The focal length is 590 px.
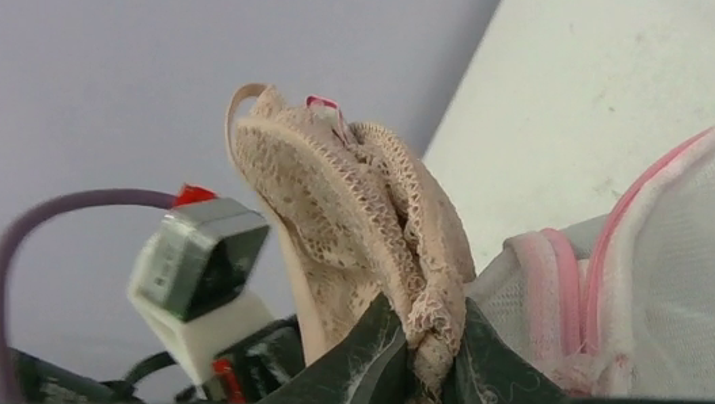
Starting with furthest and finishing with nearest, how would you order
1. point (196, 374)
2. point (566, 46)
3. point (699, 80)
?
point (566, 46)
point (699, 80)
point (196, 374)

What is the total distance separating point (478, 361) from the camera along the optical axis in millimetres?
94

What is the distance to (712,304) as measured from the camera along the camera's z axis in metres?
0.183

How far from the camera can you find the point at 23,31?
26.30 inches

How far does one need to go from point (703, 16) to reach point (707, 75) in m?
0.066

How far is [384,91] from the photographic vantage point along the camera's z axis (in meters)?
0.805

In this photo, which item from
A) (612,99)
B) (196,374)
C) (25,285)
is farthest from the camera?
(25,285)

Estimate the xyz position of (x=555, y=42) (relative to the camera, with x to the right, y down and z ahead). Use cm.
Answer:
(21.9, -17.6, 63.5)

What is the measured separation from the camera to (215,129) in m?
0.737

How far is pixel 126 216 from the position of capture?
712mm

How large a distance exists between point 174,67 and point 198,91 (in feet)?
0.120

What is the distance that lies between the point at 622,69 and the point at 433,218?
1.536ft

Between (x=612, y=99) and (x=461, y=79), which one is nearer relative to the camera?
(x=612, y=99)

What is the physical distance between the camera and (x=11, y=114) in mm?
669

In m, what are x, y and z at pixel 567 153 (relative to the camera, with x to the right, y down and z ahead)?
(0.193, -0.044, 0.523)

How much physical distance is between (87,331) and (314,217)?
25.42 inches

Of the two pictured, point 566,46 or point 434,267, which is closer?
point 434,267

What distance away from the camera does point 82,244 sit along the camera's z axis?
700mm

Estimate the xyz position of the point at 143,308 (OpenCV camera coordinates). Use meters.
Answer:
(-0.083, 0.042, 0.243)

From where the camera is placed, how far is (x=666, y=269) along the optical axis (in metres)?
0.185

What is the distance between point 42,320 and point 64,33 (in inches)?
12.35

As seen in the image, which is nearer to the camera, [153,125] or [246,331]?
[246,331]

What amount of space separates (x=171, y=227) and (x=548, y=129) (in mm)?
428
